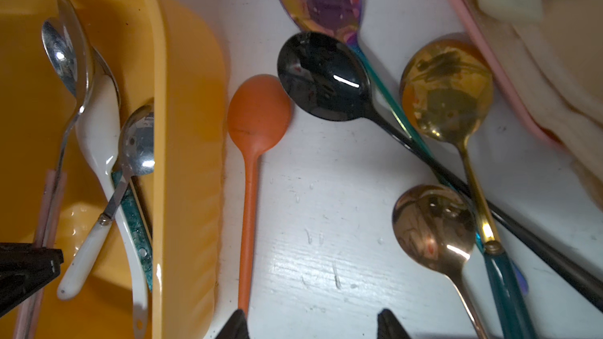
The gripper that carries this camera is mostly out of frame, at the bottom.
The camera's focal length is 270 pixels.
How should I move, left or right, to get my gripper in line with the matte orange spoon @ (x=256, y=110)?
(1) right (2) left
(2)
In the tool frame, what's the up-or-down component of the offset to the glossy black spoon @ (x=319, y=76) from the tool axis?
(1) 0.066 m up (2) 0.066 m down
(1)
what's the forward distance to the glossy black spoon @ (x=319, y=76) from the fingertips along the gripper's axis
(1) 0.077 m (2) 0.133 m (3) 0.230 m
(1)
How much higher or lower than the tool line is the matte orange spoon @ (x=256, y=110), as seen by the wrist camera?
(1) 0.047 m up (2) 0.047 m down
(1)
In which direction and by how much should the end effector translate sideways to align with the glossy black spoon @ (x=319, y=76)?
0.005 m right
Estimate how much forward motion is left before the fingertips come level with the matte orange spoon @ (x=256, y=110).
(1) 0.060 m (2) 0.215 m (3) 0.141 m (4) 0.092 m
(4)
